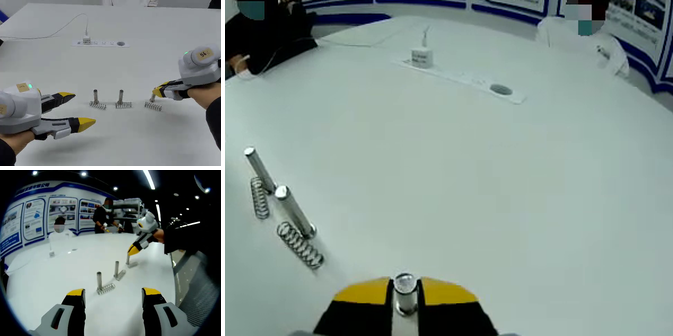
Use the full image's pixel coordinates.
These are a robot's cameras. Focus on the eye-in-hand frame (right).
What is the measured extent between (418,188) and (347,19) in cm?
336.0

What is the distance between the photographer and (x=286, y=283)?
138mm

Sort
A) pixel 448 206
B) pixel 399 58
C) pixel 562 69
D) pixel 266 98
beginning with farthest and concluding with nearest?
1. pixel 562 69
2. pixel 399 58
3. pixel 266 98
4. pixel 448 206

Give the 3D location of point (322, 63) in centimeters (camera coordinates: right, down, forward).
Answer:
(-28.7, -24.9, 46.3)

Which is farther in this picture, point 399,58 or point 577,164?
point 399,58

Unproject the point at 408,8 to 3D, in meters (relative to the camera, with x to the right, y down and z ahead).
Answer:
(-0.358, -1.707, 2.109)

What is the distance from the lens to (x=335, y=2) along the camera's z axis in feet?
8.064

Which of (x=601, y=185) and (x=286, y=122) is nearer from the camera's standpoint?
(x=601, y=185)

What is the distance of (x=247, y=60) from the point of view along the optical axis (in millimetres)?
408

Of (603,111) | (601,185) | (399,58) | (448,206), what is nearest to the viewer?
(448,206)

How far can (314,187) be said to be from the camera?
0.211 meters

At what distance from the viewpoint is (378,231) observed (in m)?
0.187

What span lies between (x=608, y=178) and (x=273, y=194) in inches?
15.77

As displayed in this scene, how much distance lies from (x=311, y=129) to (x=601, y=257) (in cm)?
37.6

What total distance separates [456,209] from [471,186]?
32mm

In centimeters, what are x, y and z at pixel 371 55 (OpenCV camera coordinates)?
(-17.6, -27.0, 50.1)

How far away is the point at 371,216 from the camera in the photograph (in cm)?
19.8

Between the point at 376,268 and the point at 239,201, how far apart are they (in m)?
0.176

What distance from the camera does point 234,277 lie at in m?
0.125

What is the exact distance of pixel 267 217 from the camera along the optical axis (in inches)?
6.93

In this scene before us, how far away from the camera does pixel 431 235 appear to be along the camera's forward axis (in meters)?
0.192

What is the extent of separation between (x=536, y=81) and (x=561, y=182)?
29.4 centimetres

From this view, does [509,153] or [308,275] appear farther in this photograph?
[509,153]
